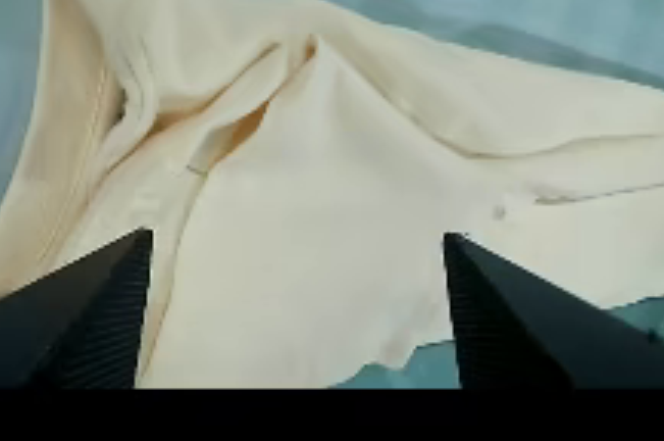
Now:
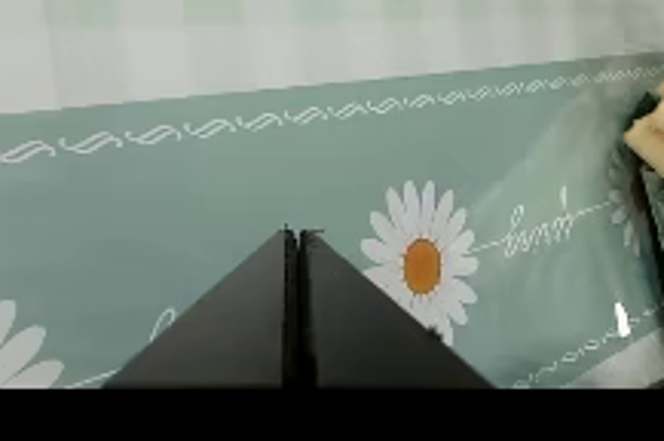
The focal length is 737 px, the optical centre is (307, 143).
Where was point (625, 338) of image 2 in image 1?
out of view
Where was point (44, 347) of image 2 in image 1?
out of view
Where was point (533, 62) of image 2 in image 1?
out of view
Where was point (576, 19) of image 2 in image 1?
out of view
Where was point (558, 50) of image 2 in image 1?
out of view
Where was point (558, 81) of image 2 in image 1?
out of view
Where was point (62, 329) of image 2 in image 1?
out of view
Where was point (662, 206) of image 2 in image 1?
out of view
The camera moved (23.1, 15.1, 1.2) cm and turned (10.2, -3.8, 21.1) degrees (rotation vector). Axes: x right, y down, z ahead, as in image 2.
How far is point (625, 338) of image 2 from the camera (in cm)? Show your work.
Match in image 1: out of view, so can't triangulate
Depth by eye ~ 65.2 cm
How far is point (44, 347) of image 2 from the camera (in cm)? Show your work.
Match in image 1: out of view, so can't triangulate
Depth by eye ~ 33.8 cm
